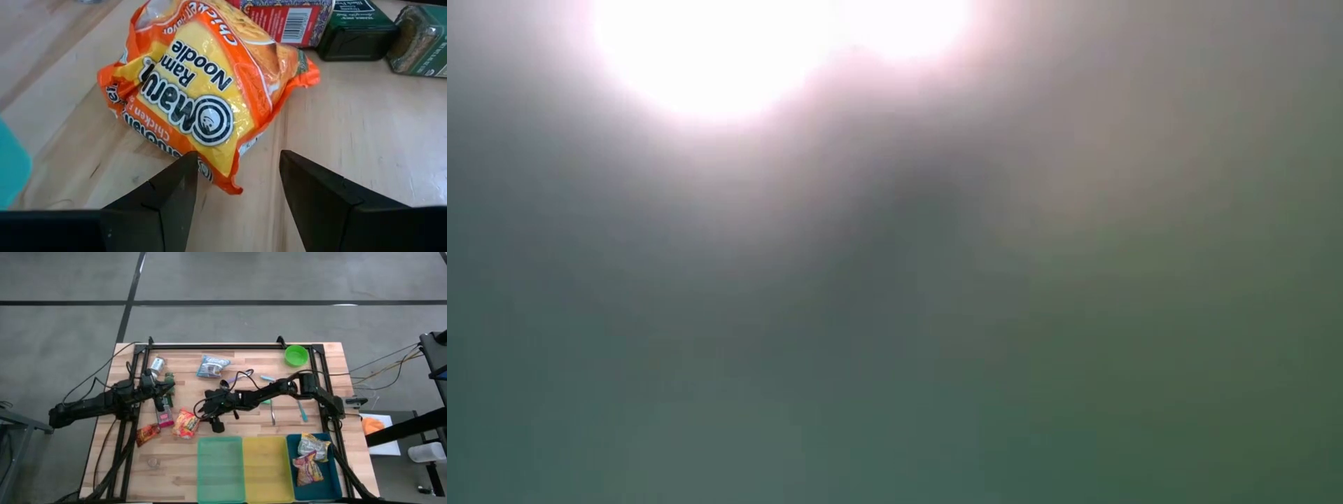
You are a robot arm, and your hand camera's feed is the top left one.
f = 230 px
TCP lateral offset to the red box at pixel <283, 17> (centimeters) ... right 3.8
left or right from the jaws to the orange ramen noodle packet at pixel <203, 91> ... left
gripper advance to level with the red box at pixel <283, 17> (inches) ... 4.1
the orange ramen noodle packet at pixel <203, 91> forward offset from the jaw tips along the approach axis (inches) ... 0.6
